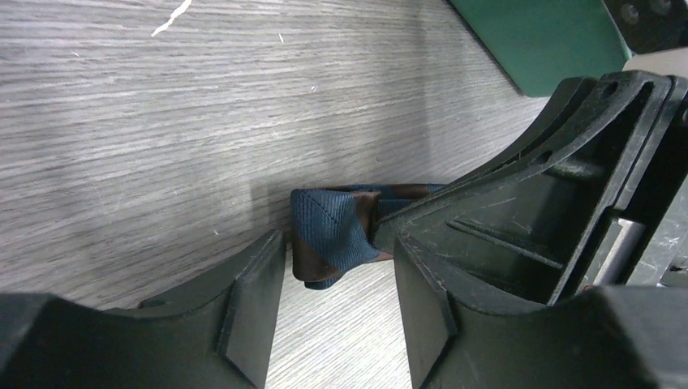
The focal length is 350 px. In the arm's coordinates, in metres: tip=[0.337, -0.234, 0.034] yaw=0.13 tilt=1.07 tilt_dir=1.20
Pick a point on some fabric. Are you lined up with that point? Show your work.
Fabric: pixel (335, 212)
Going straight down, the gripper lands at: (336, 238)
Error right in the image ≈ -0.003 m
Error up in the image ≈ 0.010 m
Image right, in the arm's axes = (cos(yaw), sin(yaw)) = (cos(0.13), sin(0.13)) = (0.992, 0.130)
Image up, in the arm's axes = (-sin(yaw), cos(yaw)) = (-0.130, 0.992)
Move = error right × image right + error up × image up = -0.003 × (0.992, 0.130) + 0.010 × (-0.130, 0.992) = (-0.004, 0.010) m
New position = tip + move = (0.337, -0.234) + (-0.004, 0.010) = (0.333, -0.224) m
Length of the move = √((-0.004)² + 0.010²) = 0.011 m
Lined up (within 0.02 m)? 0.011 < 0.02, so yes
